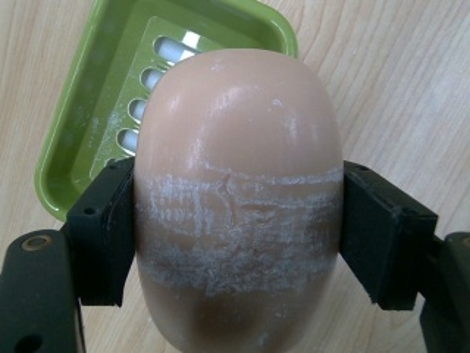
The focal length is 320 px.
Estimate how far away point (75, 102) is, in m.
0.15
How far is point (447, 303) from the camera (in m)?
0.06
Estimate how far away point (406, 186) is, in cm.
17.3
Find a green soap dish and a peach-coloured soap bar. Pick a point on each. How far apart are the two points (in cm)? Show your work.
Green soap dish: at (143, 33), depth ≈ 16.1 cm
Peach-coloured soap bar: at (238, 175), depth ≈ 6.6 cm
Gap in the image plane ≈ 8.1 cm
Depth gap = 16.1 - 6.6 = 9.5 cm
Distance = √(gap in the image plane² + depth gap²) = √(8.1² + 9.5²) = 12.5 cm
